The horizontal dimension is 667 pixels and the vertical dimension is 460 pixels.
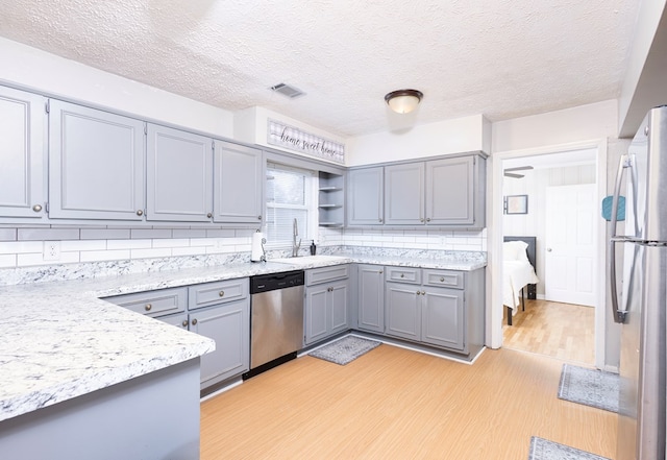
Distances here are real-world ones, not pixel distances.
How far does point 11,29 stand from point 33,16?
0.27 m

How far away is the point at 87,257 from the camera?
8.06 feet

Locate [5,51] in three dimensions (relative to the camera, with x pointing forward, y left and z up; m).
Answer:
(2.11, 2.00, 1.09)

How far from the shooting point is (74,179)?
2135 mm

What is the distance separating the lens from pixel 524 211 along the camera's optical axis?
20.6 ft

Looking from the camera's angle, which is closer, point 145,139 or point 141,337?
point 141,337

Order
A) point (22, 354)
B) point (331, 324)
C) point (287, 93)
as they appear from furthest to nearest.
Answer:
1. point (331, 324)
2. point (287, 93)
3. point (22, 354)

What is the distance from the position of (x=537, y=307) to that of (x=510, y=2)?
16.3 feet

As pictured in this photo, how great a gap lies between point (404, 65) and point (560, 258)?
194 inches

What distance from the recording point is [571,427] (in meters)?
2.23

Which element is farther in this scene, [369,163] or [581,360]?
[369,163]

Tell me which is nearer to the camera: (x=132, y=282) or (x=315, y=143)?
(x=132, y=282)

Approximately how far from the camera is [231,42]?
2.13m

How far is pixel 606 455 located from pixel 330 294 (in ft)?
7.88

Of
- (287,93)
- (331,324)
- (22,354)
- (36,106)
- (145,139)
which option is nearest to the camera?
(22,354)

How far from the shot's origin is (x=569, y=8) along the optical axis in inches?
70.5

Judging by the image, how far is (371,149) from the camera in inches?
165

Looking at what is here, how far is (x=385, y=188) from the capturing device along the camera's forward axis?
4027mm

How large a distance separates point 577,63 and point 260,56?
7.07ft

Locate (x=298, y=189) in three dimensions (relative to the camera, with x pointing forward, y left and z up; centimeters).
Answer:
(425, 43, 50)

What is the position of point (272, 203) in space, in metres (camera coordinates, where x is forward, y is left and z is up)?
(3.91, 0.69, 0.29)

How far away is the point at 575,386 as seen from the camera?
109 inches

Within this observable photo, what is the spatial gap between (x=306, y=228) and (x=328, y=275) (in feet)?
3.08
